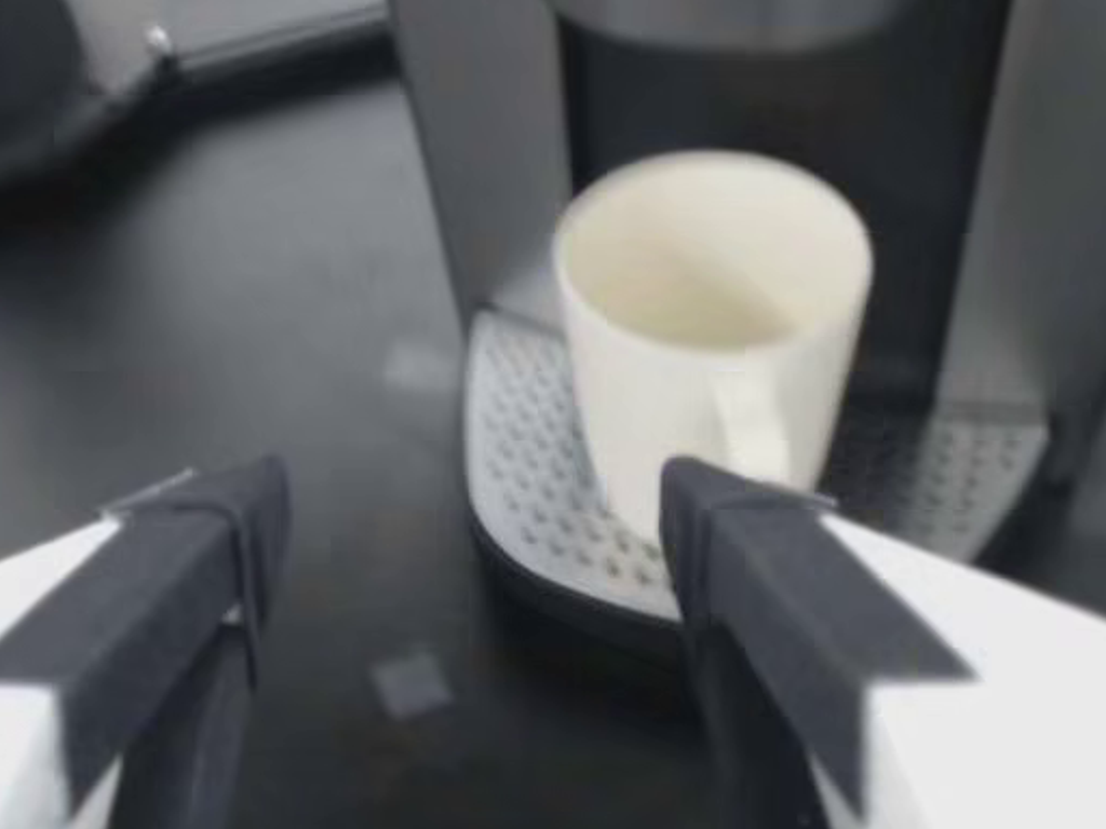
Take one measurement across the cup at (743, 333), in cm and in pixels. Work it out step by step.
Actual size ≈ 7.3 cm
Opposite edges: (573, 363), (860, 314)
Size in the image = √((860 − 573)² + (363 − 314)²) = 291 px
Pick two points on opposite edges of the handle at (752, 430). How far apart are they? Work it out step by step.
Actual size ≈ 1.5 cm
Opposite edges: (723, 436), (785, 424)
Size in the image = √((785 − 723)² + (436 − 424)²) = 63 px
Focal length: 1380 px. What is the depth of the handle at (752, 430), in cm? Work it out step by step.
Distance from the camera = focal length × actual size / size in the image = 1380 × 1.5 / 63 = 32.9 cm
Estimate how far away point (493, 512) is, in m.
0.416
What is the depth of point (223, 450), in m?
0.488
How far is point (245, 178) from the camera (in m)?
0.592
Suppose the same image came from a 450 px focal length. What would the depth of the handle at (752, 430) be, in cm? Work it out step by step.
Distance from the camera = focal length × actual size / size in the image = 450 × 1.5 / 63 = 10.7 cm
